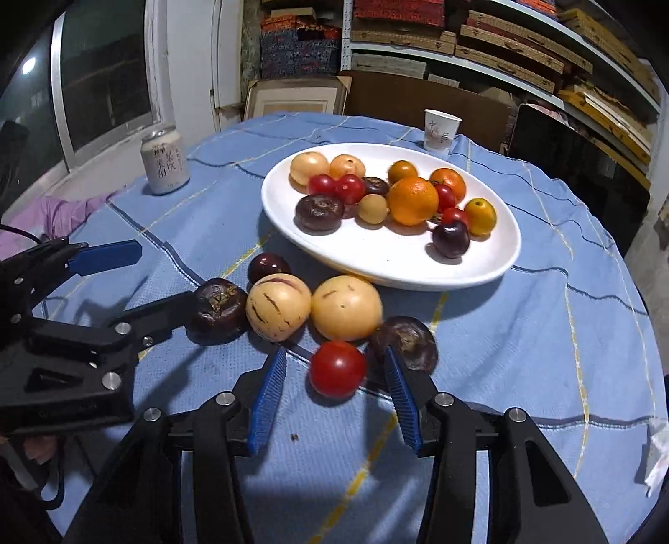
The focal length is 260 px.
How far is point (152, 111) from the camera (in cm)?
84.2
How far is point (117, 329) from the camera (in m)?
0.072
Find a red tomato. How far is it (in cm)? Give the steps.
Location: (338, 368)
Endpoints: (309, 365), (366, 375)
Apparent size = sqrt((366 - 309)^2 + (375 - 365)^2) = 58 px
True size ≈ 2.9 cm
Distance = focal length * true size / apparent size = 260 * 2.9 / 58 = 13.0 cm
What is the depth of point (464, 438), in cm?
5.7
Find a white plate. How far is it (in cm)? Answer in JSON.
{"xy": [494, 268], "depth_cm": 16.5}
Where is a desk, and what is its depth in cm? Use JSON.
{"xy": [544, 335], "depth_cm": 15.9}
